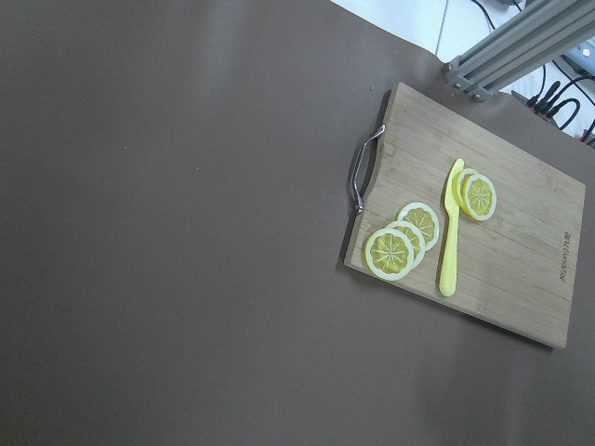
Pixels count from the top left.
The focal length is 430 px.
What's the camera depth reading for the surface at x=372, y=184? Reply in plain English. The depth of the surface at x=372, y=184 is 19.7 in.
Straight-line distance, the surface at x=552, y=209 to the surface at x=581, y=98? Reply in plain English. distance from the surface at x=552, y=209 to the surface at x=581, y=98 is roughly 13.6 in
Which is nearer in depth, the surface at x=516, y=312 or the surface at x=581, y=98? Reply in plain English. Between the surface at x=516, y=312 and the surface at x=581, y=98, the one more in the foreground is the surface at x=516, y=312.
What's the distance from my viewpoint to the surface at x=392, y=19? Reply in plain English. In this image, the depth of the surface at x=392, y=19 is roughly 27.7 in.
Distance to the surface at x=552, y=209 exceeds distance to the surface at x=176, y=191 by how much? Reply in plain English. Relative to the camera, the surface at x=552, y=209 is deeper than the surface at x=176, y=191 by 6.3 in.
